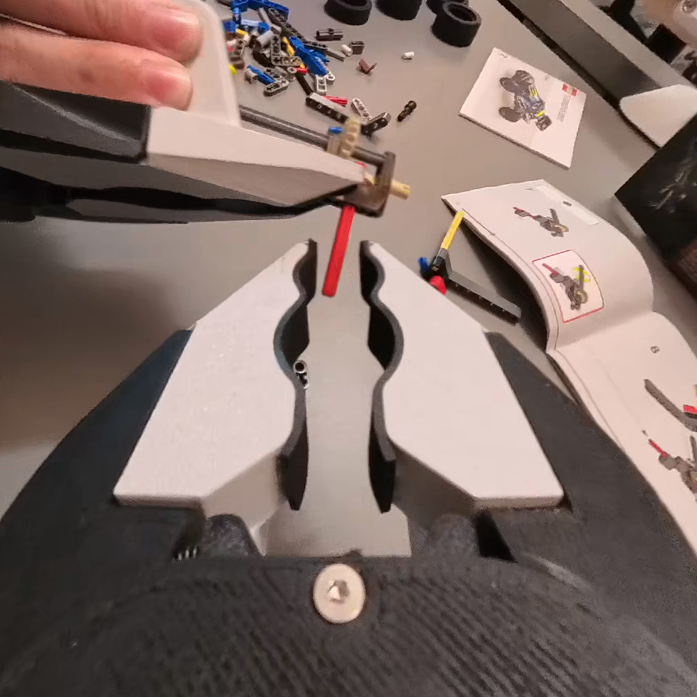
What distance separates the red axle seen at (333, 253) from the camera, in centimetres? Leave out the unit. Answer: 14.4
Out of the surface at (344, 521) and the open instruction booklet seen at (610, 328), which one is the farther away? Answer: open instruction booklet seen at (610, 328)
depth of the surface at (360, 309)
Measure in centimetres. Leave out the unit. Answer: 25.1
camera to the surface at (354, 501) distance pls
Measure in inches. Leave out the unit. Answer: 8.2
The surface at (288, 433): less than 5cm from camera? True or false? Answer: False.
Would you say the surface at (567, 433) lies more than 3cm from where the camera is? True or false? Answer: True.
